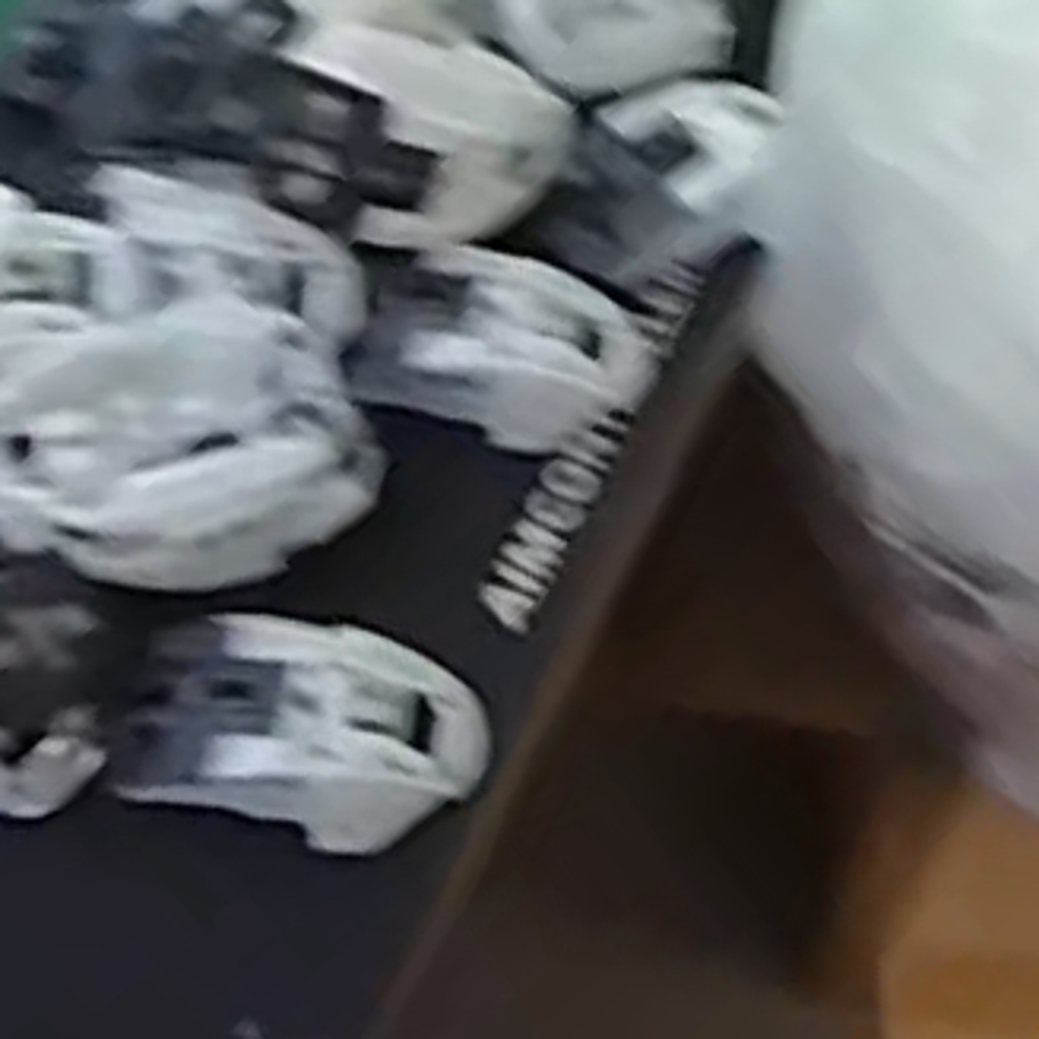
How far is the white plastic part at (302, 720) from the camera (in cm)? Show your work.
Opposite edges: (135, 685), (483, 776)
Actual size ≈ 11.2 cm
Size in pixels = √((483 - 135)² + (776 - 685)²) = 360 px
Focal length ≈ 1930 px
Depth = focal length · actual size / size in pixels = 1930 · 11.2 / 360 = 60.0 cm
